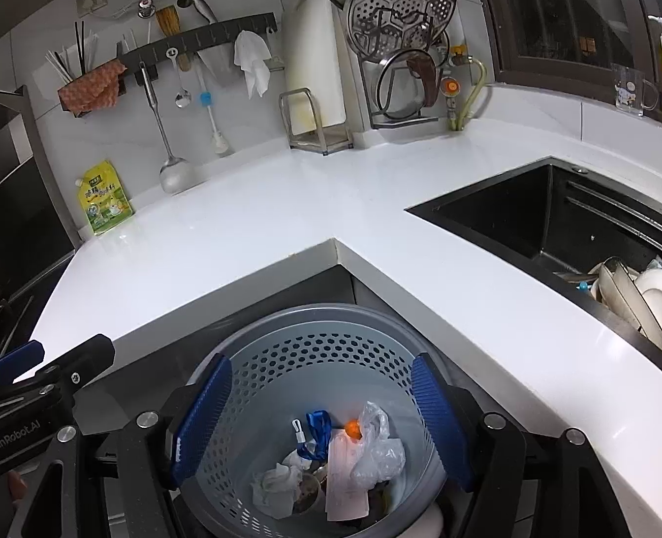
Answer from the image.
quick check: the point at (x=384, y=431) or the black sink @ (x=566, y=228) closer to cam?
The point at (x=384, y=431) is closest.

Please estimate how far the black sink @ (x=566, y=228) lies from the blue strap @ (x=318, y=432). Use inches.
It's about 24 inches.

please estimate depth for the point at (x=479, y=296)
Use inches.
I'd estimate 8 inches.

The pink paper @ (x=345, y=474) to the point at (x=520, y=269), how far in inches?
Best guess: 13 inches.

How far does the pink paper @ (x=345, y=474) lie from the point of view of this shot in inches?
Its depth is about 14 inches.

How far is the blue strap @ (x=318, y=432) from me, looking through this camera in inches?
It's 16 inches away.

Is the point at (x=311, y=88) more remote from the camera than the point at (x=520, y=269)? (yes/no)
Yes.

